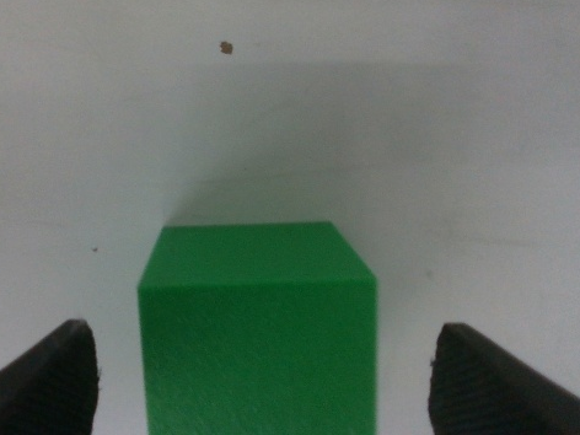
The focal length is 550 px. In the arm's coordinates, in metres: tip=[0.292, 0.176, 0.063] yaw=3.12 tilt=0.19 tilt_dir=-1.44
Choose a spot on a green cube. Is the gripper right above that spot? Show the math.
Green cube: at (257, 325)
Where the gripper would land: (265, 358)
Error right in the image ≈ -0.002 m
Error up in the image ≈ 0.007 m
Image right, in the arm's axes = (cos(yaw), sin(yaw)) = (cos(3.12), sin(3.12)) = (-1.000, 0.022)
Image up, in the arm's axes = (-sin(yaw), cos(yaw)) = (-0.022, -1.000)
Move = error right * image right + error up * image up = -0.002 * (-1.000, 0.022) + 0.007 * (-0.022, -1.000) = (0.002, -0.007) m
New position = tip + move = (0.292, 0.176) + (0.002, -0.007) = (0.294, 0.169) m
Distance to move = sqrt(0.002^2 + (-0.007)^2) = 0.007 m
Lined up (within 0.02 m)? 0.007 < 0.02, so yes
